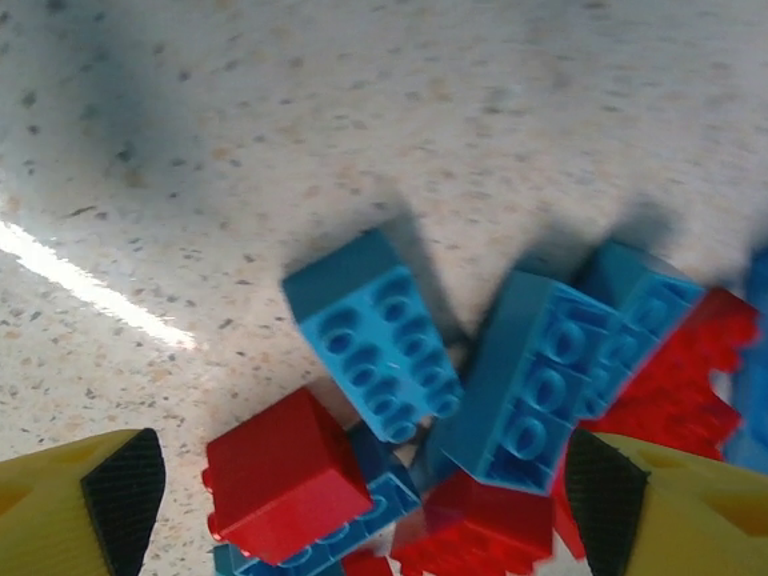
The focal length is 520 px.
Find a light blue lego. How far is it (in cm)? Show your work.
Pixel: (359, 307)
Opposite edges: (328, 369), (427, 313)
Span in the image = √((427 - 328)² + (369 - 313)²) = 114 px
Real span ≈ 3.1 cm
Distance from the camera = focal length · real span / span in the image = 520 · 3.1 / 114 = 14.1 cm
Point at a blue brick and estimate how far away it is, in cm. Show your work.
Pixel: (527, 379)
Opposite edges: (484, 483), (566, 286)
Span in the image = √((566 - 484)² + (483 - 286)²) = 213 px
Real span ≈ 6.4 cm
Distance from the camera = focal length · real span / span in the image = 520 · 6.4 / 213 = 15.6 cm
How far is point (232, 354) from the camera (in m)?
0.15
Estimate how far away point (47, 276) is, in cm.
11.9
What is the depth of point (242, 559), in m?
0.17
